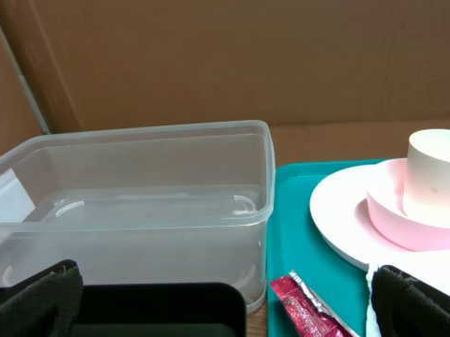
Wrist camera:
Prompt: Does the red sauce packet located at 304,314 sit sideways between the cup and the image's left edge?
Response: Yes.

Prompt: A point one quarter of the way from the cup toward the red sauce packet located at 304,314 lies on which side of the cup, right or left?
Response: Left.

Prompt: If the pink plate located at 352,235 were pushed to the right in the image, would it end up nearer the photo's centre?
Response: No.

